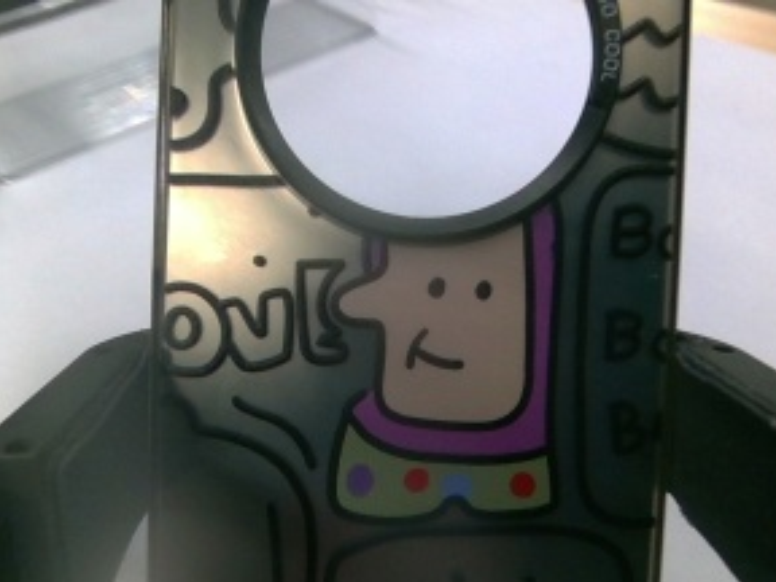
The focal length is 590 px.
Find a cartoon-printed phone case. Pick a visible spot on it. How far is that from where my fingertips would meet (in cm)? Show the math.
Where the fingertips would meet: pixel (398, 357), depth ≈ 11.2 cm
Cartoon-printed phone case: pixel (421, 146), depth ≈ 29.1 cm
Ahead = object depth − fingertip depth = 29.1 − 11.2 = 17.9 cm
Right of the fingertips ≈ 2.6 cm
Down from the fingertips ≈ -9.4 cm
Straight-line distance = √(ahead² + right² + down²) = √(17.9² + 2.6² + (-9.4)²) = 20.4 cm
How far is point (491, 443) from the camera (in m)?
0.07
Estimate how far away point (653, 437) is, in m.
0.08
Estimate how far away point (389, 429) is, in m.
0.07
